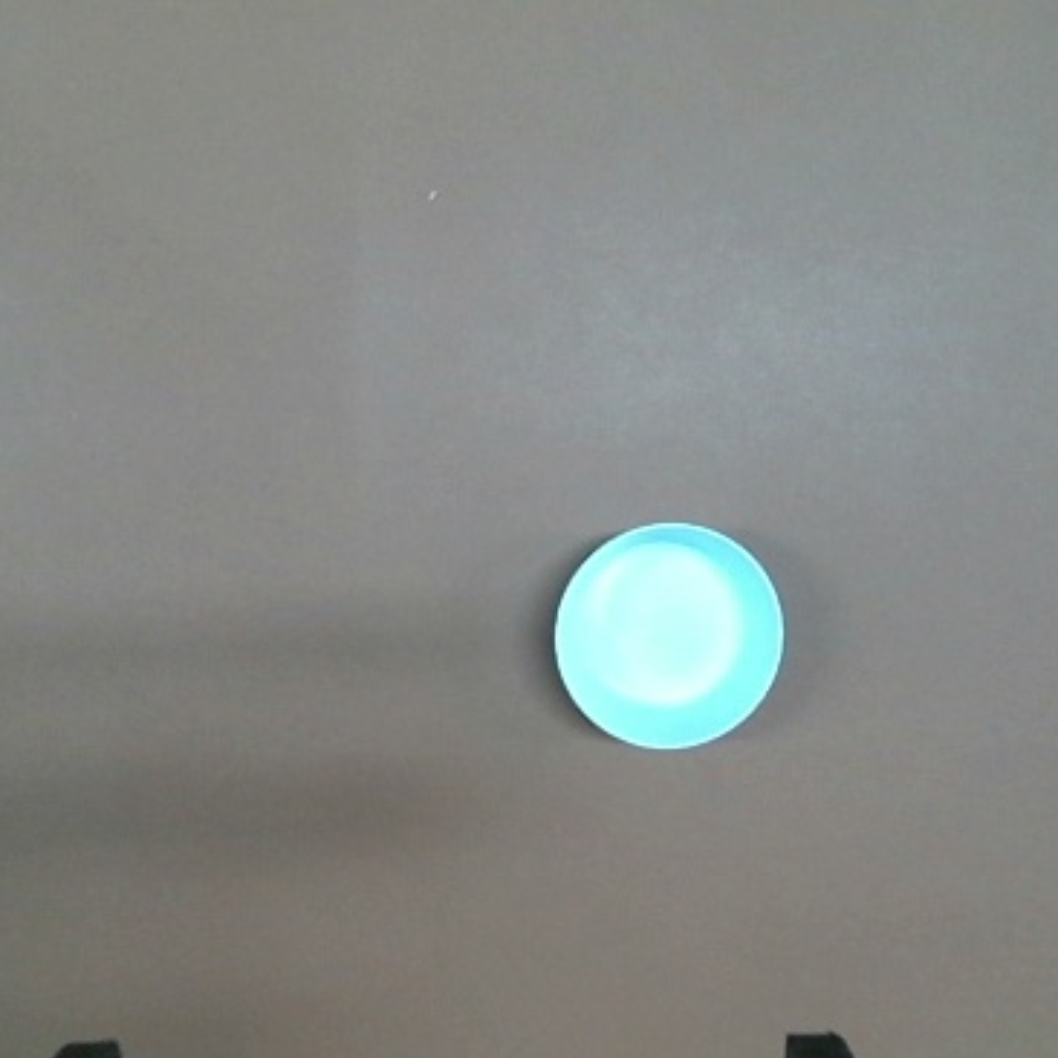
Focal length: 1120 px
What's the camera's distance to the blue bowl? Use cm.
Around 61.8 centimeters

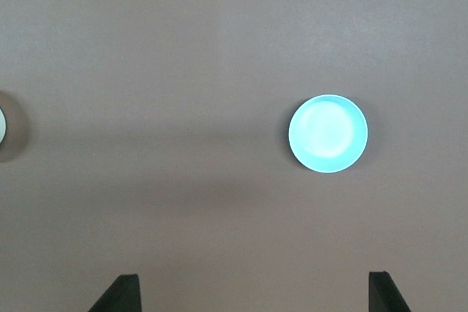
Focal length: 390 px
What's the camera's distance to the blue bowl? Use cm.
Around 61.8 centimeters

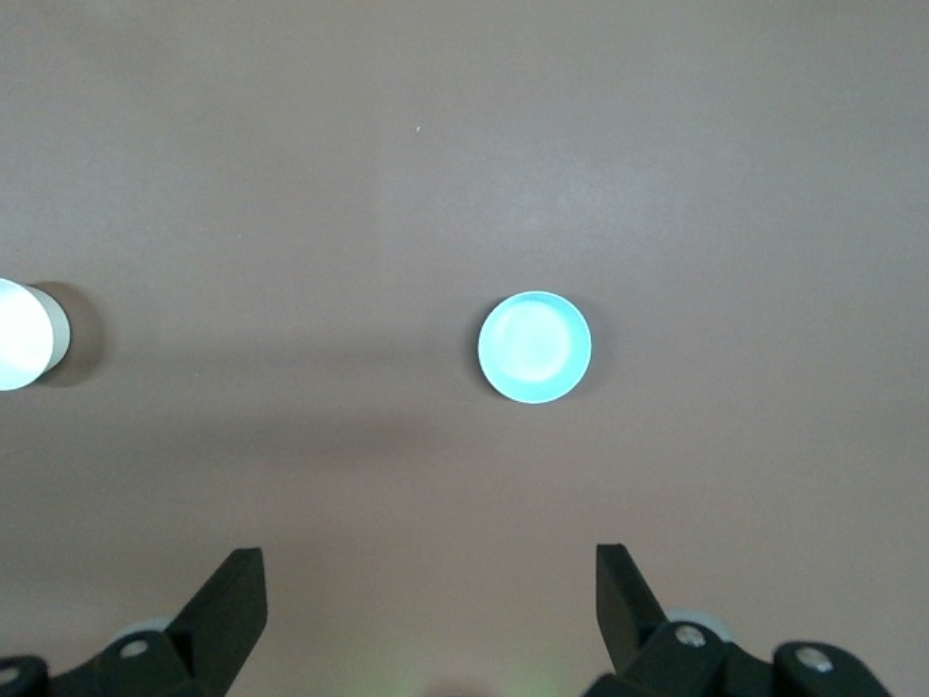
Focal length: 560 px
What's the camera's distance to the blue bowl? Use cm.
Around 62.6 centimeters

